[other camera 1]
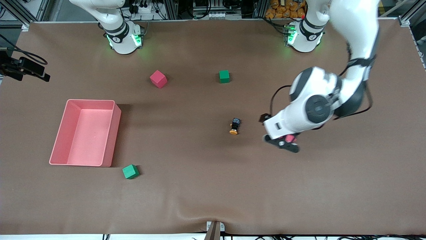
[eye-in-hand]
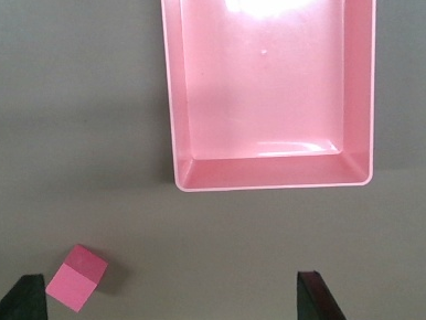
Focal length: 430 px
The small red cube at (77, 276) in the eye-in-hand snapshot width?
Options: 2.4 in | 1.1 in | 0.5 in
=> 2.4 in
